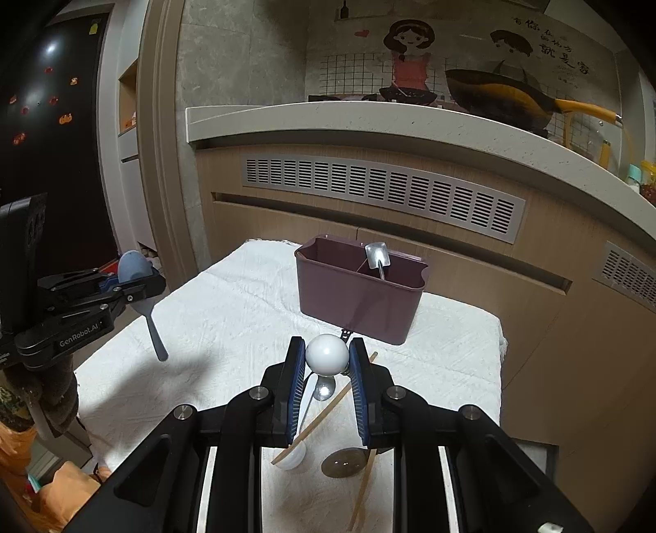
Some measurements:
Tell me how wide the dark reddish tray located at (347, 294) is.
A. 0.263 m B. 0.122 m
B.
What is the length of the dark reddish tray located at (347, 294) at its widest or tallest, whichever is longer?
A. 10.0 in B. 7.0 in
B.
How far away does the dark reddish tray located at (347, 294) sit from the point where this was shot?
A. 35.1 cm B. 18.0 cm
A.
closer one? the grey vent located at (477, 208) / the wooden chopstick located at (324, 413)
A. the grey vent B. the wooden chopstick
B.
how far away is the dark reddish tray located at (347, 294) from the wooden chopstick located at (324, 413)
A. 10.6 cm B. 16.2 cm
B.
